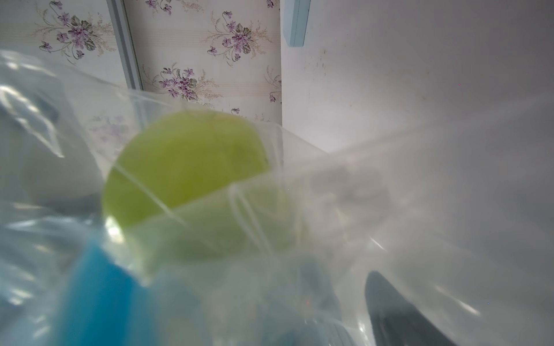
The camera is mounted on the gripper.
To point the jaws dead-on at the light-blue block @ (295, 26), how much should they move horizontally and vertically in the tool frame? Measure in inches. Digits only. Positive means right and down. (1.0, -5.7)
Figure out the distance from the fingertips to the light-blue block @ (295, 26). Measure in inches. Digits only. 13.9
